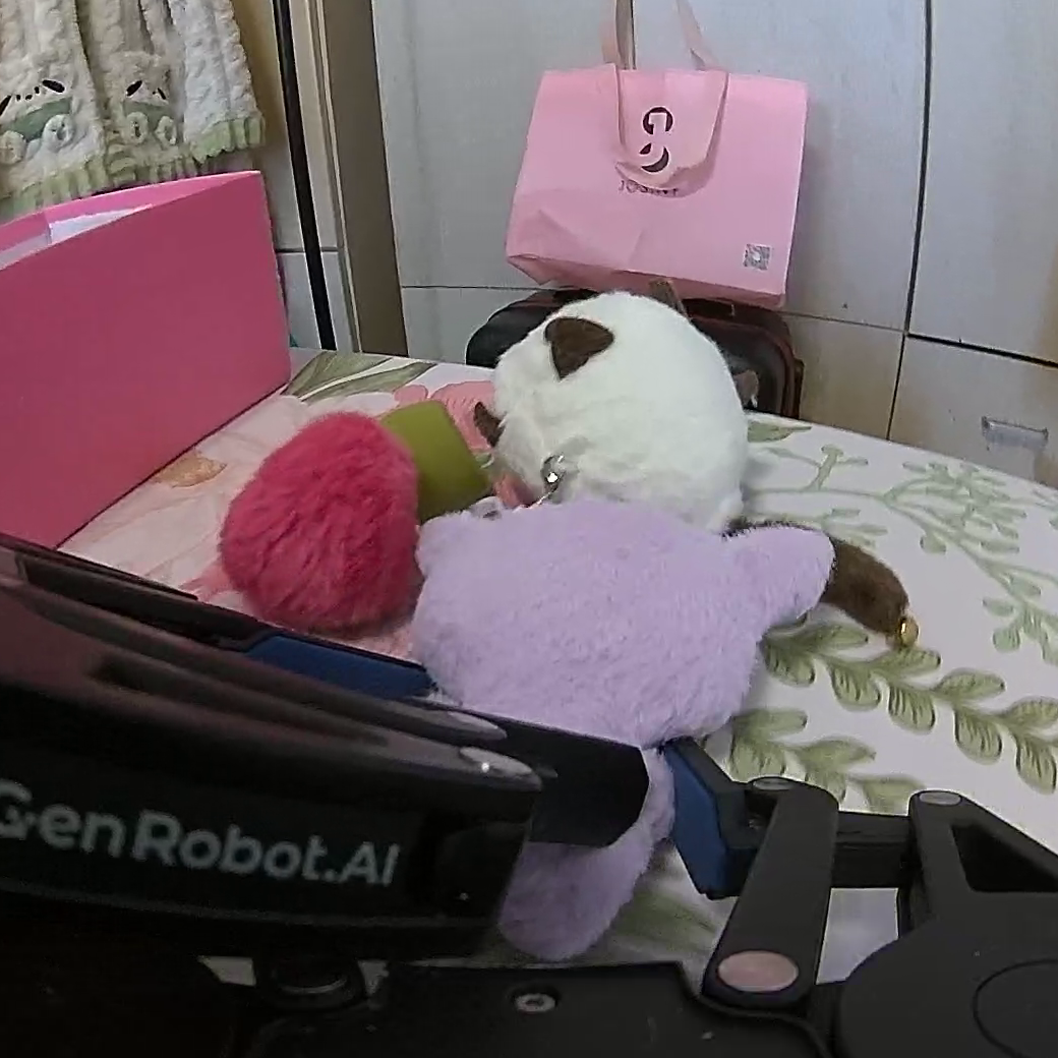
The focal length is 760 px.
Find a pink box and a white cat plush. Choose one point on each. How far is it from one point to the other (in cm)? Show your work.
Pink box: at (19, 377), depth: about 21.8 cm
White cat plush: at (619, 401), depth: about 20.8 cm
Difference across the image: about 20.7 cm
Depth difference = 21.8 - 20.8 = 1.0 cm
Straight-line distance = sqrt(difference across the image^2 + depth difference^2) = sqrt(20.7^2 + 1.0^2) = 20.7 cm
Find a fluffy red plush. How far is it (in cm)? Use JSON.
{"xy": [318, 538], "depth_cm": 19.4}
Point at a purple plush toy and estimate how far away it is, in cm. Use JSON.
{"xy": [584, 616], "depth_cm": 13.8}
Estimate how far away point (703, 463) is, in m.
0.209
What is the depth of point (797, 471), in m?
0.278
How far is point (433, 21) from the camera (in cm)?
77.5
